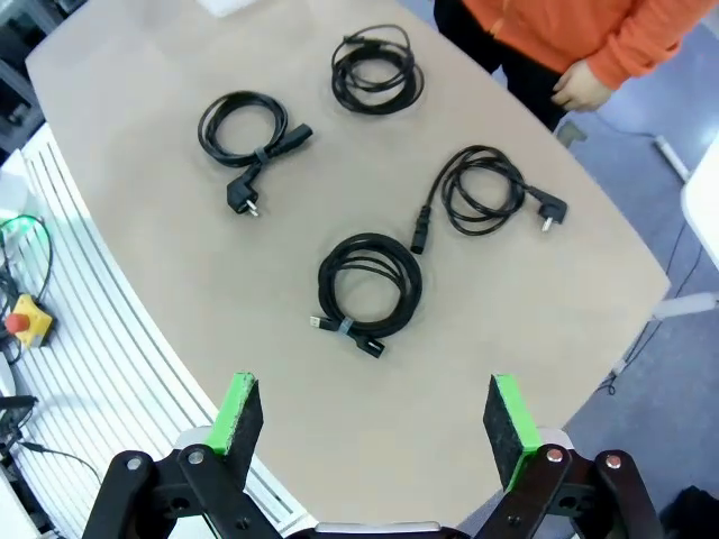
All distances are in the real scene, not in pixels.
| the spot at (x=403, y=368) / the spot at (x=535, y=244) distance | 9.4 inches |
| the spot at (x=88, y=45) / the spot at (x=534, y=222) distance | 34.3 inches |
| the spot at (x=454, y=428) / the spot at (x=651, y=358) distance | 52.9 inches |
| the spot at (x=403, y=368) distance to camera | 19.2 inches |
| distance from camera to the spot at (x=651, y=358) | 52.1 inches |
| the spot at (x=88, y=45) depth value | 23.3 inches |
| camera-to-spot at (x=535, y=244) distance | 20.2 inches |
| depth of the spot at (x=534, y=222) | 20.4 inches |
